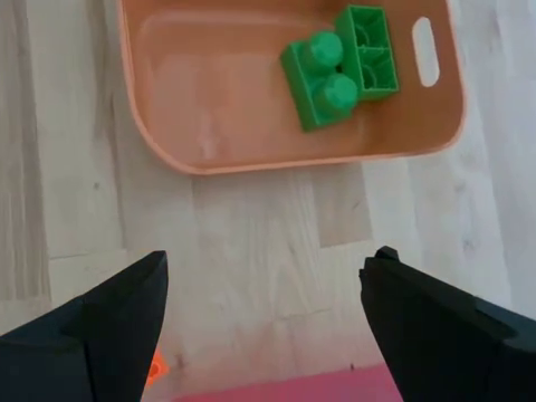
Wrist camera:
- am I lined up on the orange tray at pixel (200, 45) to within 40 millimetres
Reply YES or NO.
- NO
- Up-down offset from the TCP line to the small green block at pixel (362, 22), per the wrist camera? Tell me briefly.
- It's 86 millimetres up.
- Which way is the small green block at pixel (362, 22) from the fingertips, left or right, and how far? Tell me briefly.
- My estimate is 88 millimetres right.
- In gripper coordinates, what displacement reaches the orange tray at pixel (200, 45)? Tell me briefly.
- It's 29 millimetres left, 70 millimetres up and 184 millimetres forward.
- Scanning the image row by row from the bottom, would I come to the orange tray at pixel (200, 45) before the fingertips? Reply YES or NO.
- NO.
